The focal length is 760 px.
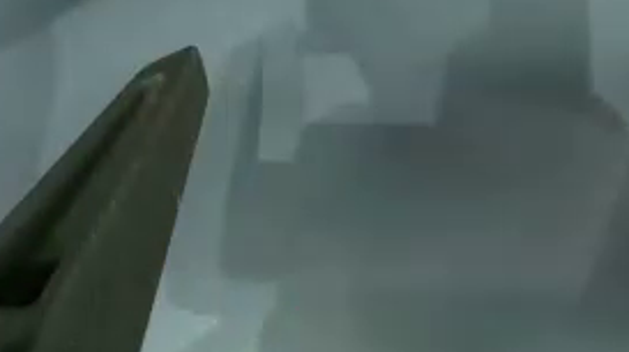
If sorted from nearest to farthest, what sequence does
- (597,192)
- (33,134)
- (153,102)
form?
1. (153,102)
2. (597,192)
3. (33,134)

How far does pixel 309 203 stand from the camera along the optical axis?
16.1 centimetres

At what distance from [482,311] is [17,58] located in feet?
0.401

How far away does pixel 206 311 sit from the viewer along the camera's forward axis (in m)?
0.164

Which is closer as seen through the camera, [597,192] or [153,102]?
[153,102]

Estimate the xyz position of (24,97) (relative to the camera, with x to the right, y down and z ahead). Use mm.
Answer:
(-65, -18, 185)

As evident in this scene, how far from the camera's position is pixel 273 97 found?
0.168 m

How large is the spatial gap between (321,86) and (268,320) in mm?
50

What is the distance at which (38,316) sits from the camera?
0.083m

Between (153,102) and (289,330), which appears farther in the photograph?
(289,330)

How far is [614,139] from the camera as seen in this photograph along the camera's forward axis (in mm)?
145

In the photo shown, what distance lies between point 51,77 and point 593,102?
4.83 inches

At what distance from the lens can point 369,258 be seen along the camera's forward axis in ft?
0.511

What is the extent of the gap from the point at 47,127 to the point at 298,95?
2.31 inches

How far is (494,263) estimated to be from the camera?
14.8 centimetres

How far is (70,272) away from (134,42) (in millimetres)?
102

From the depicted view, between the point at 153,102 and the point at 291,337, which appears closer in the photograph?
the point at 153,102

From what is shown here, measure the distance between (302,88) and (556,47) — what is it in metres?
0.056

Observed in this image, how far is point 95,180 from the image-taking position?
3.96 inches

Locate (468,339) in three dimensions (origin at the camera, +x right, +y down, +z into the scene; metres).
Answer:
(0.031, 0.032, 0.147)

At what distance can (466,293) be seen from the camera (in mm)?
149

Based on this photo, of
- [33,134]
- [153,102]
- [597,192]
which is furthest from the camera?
[33,134]

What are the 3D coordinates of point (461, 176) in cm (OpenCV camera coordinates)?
(3.1, 0.0, 15.3)
